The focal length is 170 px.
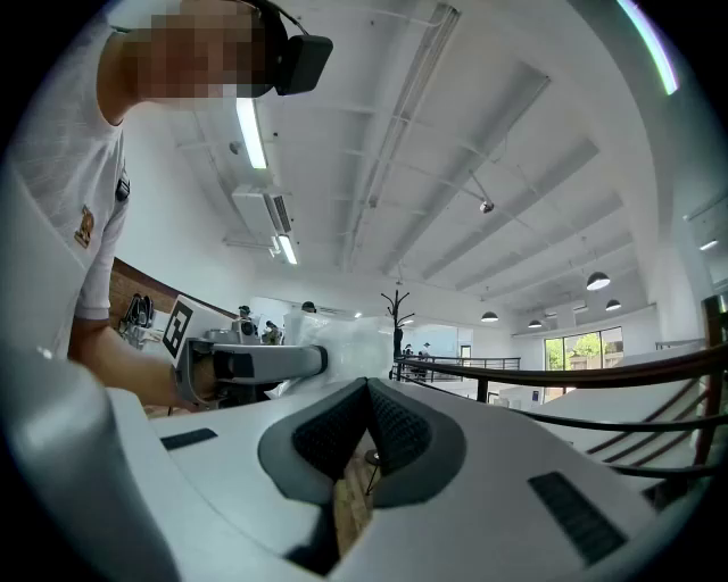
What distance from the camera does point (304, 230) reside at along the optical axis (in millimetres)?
4384

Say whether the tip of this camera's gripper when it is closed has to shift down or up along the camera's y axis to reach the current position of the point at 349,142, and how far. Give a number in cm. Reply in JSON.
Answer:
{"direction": "up", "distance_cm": 245.8}

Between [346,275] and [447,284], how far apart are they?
419.5 centimetres

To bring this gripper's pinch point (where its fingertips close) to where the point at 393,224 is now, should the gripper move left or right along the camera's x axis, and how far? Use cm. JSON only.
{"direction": "right", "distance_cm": 70.7}

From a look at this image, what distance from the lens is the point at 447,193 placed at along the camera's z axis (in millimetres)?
3001

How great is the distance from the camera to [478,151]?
76.35 inches

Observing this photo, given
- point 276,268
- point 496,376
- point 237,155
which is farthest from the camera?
point 276,268

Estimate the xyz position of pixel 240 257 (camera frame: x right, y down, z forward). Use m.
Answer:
(-3.904, -1.060, 4.654)

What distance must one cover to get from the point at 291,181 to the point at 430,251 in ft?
14.023

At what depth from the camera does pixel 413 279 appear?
653.2cm

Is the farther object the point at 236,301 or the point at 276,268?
the point at 276,268

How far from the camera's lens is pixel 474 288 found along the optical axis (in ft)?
20.941

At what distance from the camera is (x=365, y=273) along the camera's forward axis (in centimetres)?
642.9

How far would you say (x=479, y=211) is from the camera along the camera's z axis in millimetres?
3368

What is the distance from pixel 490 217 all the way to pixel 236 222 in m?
6.374

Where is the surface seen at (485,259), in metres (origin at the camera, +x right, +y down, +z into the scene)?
(3.930, -1.037, 4.949)

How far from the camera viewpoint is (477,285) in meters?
6.169

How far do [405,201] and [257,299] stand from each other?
5.673 m

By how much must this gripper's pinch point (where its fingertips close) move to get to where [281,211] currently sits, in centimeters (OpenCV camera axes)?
(-152.2, -150.2, 269.3)

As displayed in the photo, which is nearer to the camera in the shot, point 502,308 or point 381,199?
point 381,199

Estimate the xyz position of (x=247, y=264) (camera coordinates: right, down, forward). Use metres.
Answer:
(-3.964, -0.909, 5.098)

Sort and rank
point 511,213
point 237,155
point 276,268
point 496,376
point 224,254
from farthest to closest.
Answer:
point 276,268 → point 224,254 → point 511,213 → point 237,155 → point 496,376

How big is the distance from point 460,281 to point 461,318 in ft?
5.164

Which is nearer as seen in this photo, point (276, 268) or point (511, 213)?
point (511, 213)

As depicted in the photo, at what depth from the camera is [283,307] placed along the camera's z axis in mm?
5756

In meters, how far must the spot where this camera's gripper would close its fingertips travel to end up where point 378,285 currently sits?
6.338

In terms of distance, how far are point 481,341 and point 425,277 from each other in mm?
3858
